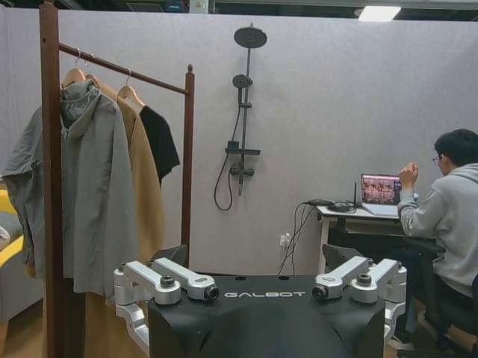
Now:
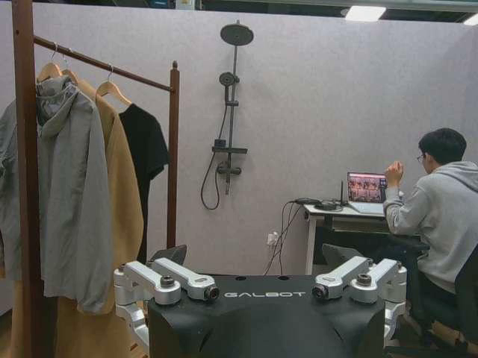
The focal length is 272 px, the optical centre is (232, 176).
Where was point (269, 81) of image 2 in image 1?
[282, 83]
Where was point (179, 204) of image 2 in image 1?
[193, 205]
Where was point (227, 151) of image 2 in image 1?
[240, 153]
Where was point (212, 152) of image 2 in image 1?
[225, 153]
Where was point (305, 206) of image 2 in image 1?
[318, 207]
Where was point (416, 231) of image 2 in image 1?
[431, 234]
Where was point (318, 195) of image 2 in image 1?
[331, 196]
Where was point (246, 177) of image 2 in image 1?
[258, 179]
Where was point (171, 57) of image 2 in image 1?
[186, 61]
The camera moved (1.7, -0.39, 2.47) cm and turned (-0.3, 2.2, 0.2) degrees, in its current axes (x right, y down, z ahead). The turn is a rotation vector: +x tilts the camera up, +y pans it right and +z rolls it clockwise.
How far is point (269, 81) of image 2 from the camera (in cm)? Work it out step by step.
In image 1: (282, 83)
Lens distortion: small
Without the rotation = (282, 83) rotated by (0.3, -2.2, -0.2) degrees = (271, 82)
Disparity in x = 271 − 269 = 2 px, too small to triangulate
Estimated depth ≈ 206.6 cm
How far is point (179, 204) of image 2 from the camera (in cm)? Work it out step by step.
In image 1: (193, 205)
Lens distortion: small
Without the rotation = (193, 205) rotated by (0.3, -2.2, -0.2) degrees = (182, 204)
Disparity in x = 182 − 179 = 3 px, too small to triangulate
Estimated depth ≈ 218.3 cm
